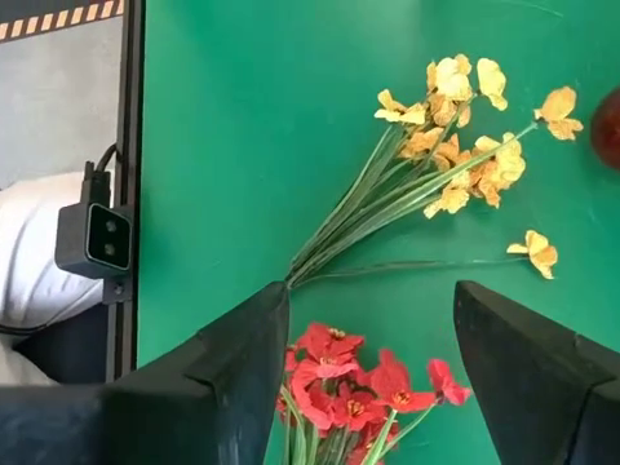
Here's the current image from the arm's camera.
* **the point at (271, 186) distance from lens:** 0.339 m
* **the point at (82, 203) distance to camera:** 0.300 m
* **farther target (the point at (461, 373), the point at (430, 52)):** the point at (430, 52)
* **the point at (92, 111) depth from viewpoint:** 1.543 m
